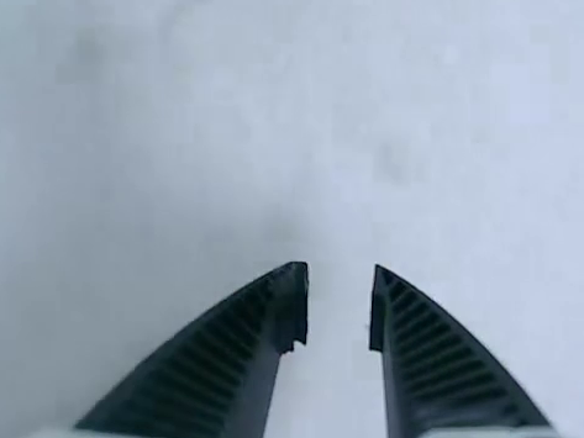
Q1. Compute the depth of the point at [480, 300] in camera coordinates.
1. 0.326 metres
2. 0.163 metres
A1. 2

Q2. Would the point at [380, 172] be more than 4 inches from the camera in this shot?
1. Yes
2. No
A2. 1

